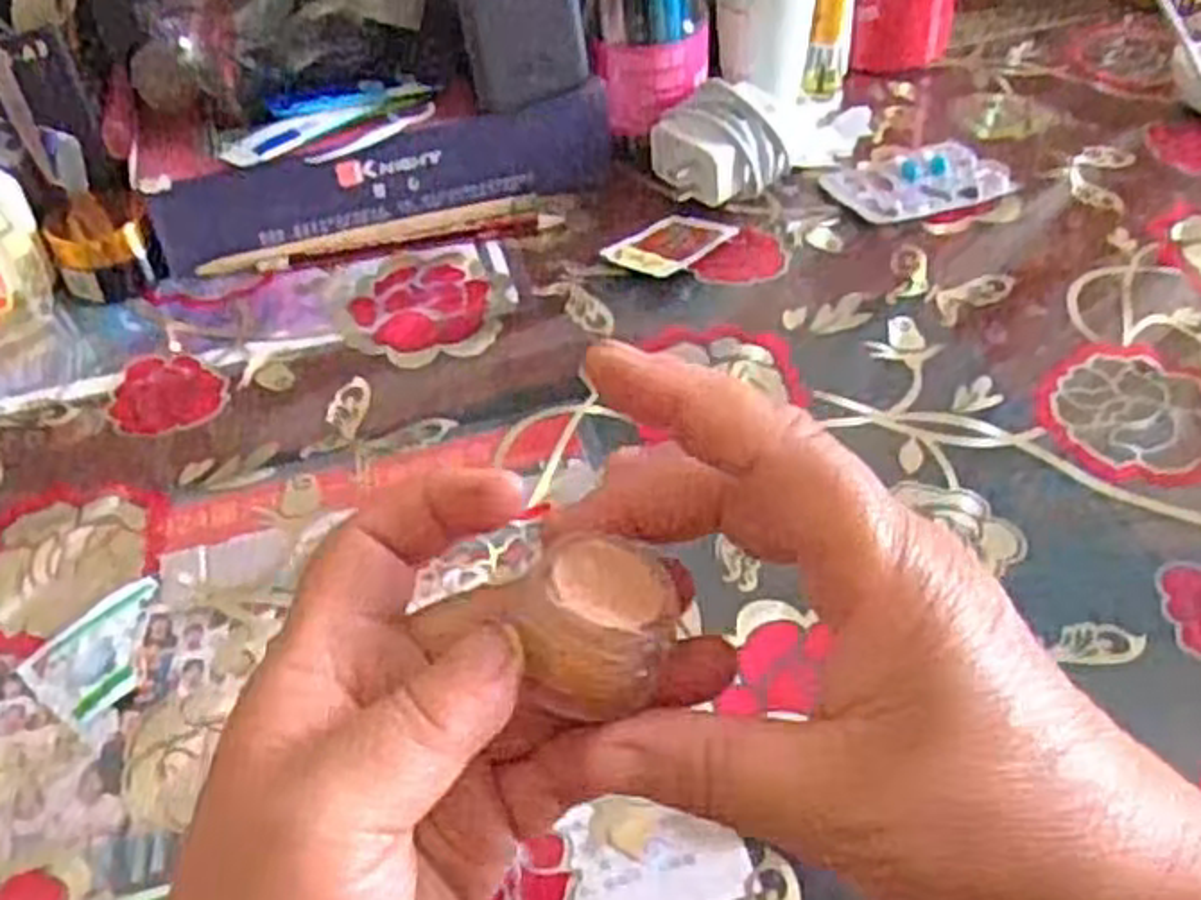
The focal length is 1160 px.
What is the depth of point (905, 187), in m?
0.55
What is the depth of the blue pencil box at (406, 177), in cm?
53.3
